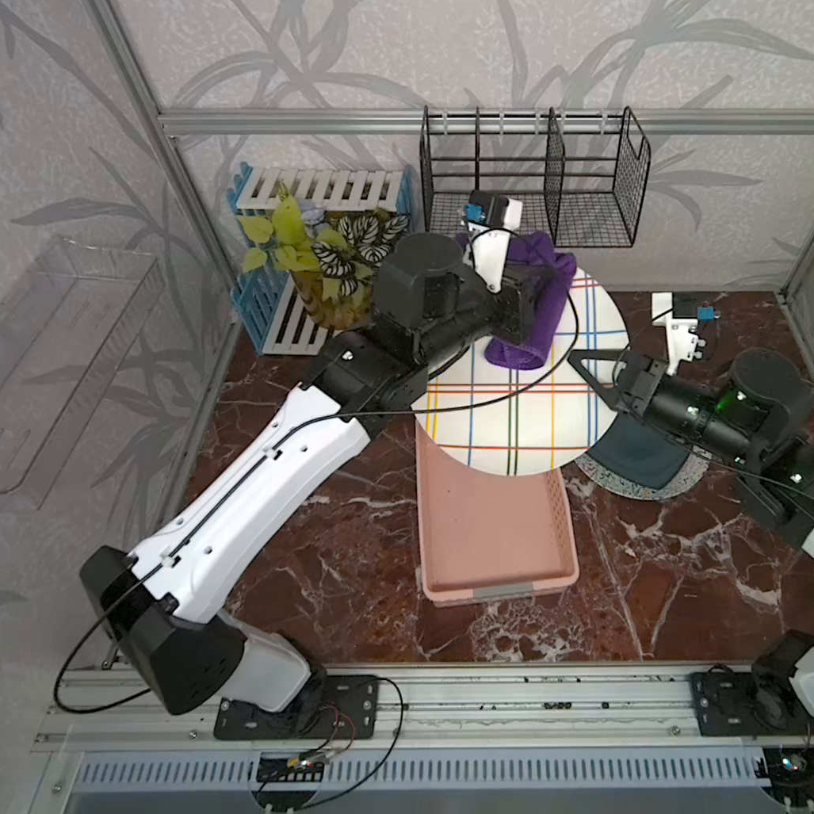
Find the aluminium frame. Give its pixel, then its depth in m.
(529, 120), 0.938 m
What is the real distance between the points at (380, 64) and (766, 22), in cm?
58.7
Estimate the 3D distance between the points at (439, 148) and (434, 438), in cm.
58.5
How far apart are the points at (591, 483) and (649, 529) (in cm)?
11.1
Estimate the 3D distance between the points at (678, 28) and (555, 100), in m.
0.209
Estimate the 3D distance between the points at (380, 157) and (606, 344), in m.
0.605
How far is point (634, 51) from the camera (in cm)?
90.4
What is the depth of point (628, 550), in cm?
88.5
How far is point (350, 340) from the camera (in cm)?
50.3
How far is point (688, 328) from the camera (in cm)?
61.6
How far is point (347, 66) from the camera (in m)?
0.912
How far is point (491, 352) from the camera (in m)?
0.653
